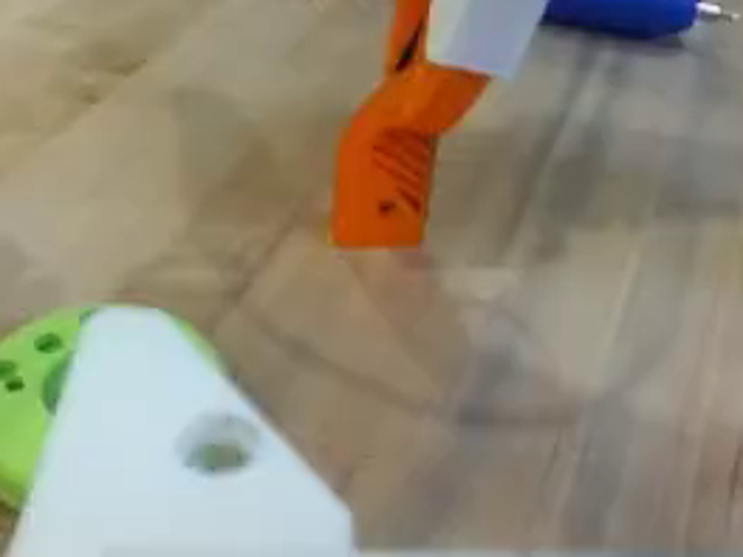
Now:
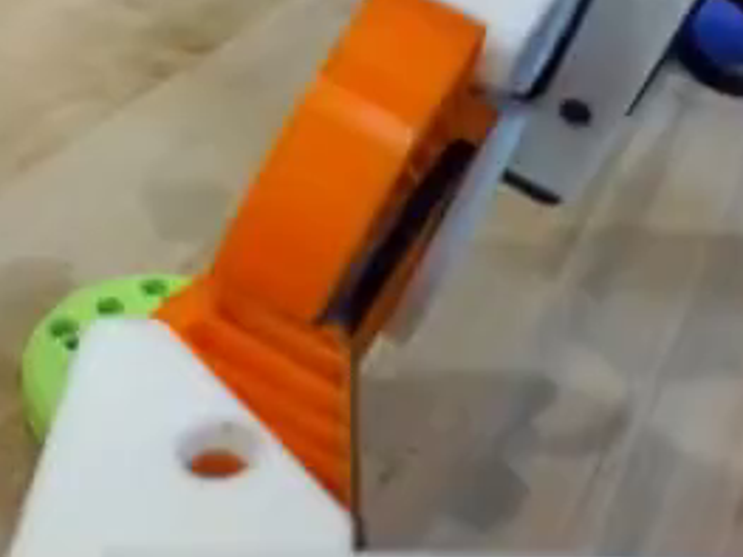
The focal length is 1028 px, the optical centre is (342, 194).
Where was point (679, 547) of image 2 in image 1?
[641, 524]
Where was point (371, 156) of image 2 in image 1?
moved
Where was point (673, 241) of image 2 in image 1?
[616, 217]
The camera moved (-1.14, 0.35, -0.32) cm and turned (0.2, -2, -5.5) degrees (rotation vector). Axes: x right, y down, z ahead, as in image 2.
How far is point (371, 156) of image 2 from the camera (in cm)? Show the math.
Match in image 1: it moved, so can't triangulate
Depth ≈ 14.2 cm
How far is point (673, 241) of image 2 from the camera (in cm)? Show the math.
Match in image 1: (616, 217)
Lens distortion: small
Corrected for the turn = (616, 217) rotated by (-0.2, 2, 5.5) degrees = (651, 249)
Shift in x = 651 - 673 = -22 px
Pixels from centre = 651 - 342 = 309 px
Depth = (focal length × move right - pixels from centre × move ahead) / shift = (1028 × (-1.14) - 309 × (-0.32)) / (-22) = (-1171.92 - (-98.88)) / (-22) = -1073.04 / (-22) = 48.8 cm
